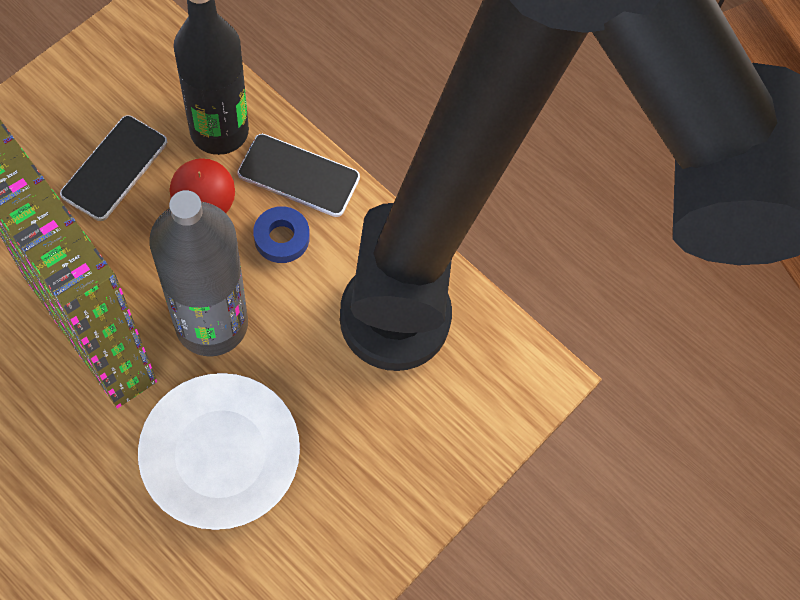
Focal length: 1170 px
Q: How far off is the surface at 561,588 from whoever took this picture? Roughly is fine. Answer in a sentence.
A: The depth is 2.2 meters.
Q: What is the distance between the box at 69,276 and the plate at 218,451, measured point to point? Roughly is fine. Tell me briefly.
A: About 0.3 meters, straight-line.
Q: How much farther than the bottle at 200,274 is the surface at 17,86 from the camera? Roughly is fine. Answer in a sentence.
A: I'd say 0.3 meters.
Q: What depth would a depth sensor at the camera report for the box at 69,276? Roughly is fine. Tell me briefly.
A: About 1.1 meters from the camera.
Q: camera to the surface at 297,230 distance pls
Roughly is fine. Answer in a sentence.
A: The camera is 1.4 meters from the surface at 297,230.
